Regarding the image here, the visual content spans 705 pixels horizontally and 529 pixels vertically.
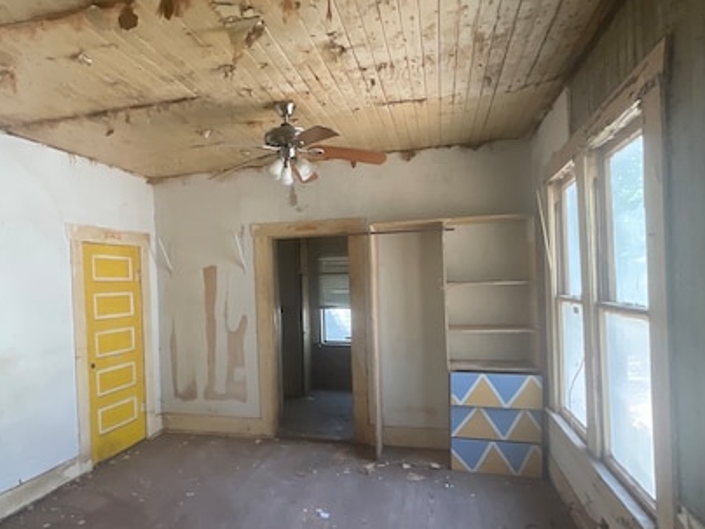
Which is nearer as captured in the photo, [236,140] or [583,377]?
[583,377]

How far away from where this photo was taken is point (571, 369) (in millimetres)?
3214

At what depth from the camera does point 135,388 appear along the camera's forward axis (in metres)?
4.13

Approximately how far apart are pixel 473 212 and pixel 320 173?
4.73ft

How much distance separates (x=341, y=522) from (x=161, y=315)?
287cm

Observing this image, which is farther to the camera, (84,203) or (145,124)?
(84,203)

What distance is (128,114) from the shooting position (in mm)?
2879

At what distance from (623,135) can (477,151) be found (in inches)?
78.0

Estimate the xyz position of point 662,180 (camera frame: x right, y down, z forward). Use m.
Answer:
(1.03, -0.27, 1.65)

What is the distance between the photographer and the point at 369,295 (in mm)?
4023

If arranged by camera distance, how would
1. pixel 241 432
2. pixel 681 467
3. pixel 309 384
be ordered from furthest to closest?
pixel 309 384 → pixel 241 432 → pixel 681 467

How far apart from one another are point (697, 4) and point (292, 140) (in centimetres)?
185

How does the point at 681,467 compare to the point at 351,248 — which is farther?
the point at 351,248

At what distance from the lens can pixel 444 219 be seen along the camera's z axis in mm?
3939

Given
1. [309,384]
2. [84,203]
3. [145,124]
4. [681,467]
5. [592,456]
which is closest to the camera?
[681,467]

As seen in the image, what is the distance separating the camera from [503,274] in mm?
3959

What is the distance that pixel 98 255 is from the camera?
12.5ft

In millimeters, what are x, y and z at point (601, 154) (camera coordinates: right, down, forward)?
(1220, -536, 2419)

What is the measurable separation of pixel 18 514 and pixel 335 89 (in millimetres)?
3519

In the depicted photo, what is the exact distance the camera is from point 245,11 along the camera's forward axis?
1.91m

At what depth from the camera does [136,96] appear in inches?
104

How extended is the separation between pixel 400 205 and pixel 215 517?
9.63ft

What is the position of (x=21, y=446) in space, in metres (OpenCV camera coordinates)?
(-2.36, 1.29, 2.88)
